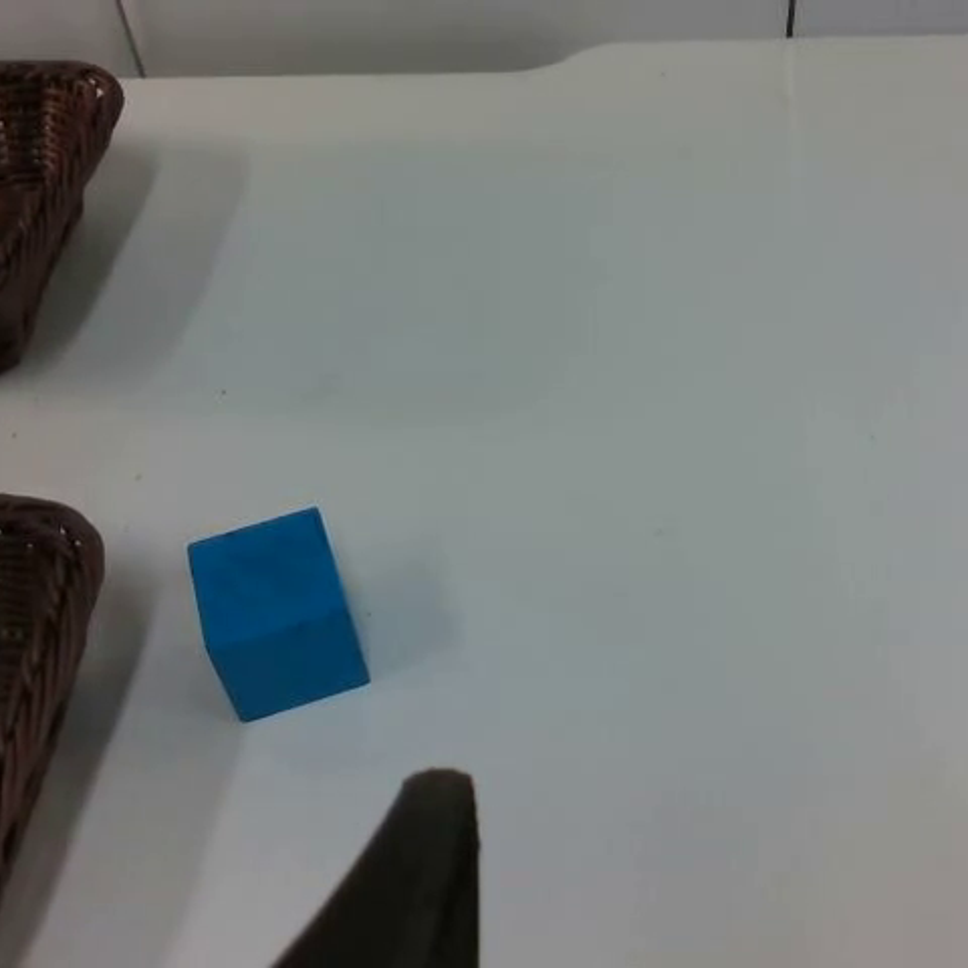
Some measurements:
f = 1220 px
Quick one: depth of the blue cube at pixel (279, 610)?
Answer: Roughly 41.8 centimeters.
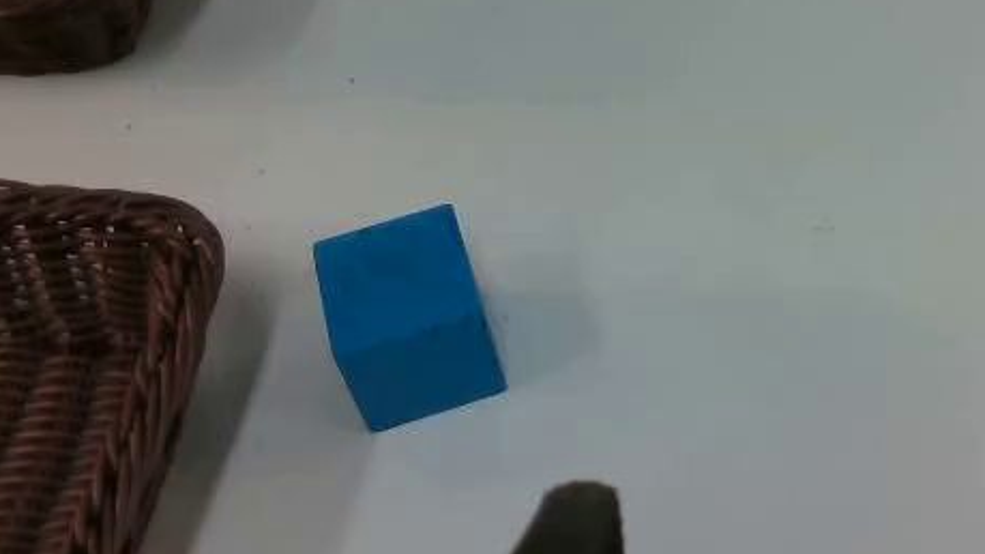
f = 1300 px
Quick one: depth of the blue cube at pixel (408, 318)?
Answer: Roughly 41.7 centimeters.
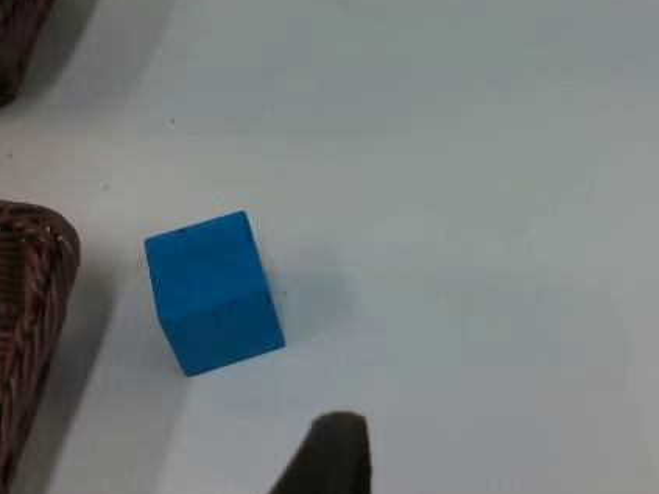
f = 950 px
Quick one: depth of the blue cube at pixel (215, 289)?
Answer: Roughly 41.8 centimeters.
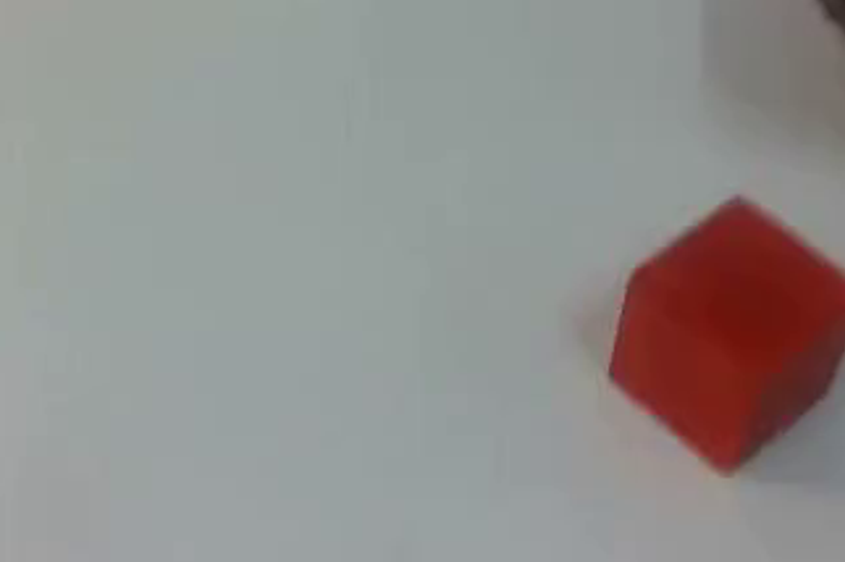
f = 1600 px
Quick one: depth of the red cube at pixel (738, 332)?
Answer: Roughly 45.2 centimeters.
